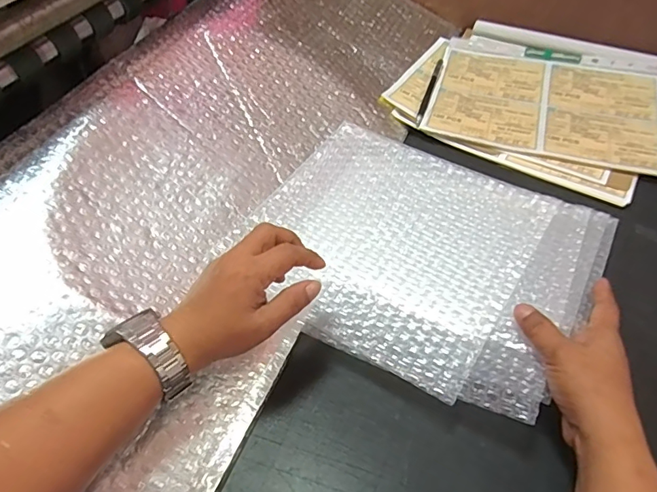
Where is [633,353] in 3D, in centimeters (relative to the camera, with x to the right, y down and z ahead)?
(27.2, 9.6, 43.4)

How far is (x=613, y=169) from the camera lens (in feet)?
1.89

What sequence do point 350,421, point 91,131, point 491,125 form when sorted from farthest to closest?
1. point 491,125
2. point 91,131
3. point 350,421

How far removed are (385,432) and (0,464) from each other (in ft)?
0.85

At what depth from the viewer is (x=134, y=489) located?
34.4cm

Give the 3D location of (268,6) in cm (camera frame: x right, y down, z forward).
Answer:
(-8.2, -32.7, 66.6)

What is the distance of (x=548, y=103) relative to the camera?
658 mm

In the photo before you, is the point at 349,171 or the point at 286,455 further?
the point at 349,171

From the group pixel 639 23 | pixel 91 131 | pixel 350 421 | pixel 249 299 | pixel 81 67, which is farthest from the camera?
pixel 639 23

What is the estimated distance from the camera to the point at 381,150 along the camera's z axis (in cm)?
53.7

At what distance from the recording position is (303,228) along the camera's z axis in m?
0.49

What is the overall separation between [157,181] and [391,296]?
254 millimetres

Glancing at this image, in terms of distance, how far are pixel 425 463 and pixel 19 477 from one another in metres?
0.27

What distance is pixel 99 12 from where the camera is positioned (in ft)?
1.77

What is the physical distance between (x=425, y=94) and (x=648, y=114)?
0.29m

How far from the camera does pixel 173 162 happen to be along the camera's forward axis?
0.50m

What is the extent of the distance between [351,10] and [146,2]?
298 mm

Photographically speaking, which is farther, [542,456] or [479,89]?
[479,89]

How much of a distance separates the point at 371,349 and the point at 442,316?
67 mm

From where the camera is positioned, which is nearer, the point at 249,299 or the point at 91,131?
the point at 249,299

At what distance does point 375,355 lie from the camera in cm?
40.0

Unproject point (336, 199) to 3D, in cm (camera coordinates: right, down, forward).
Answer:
(0.8, -4.8, 50.2)

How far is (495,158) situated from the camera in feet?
1.97
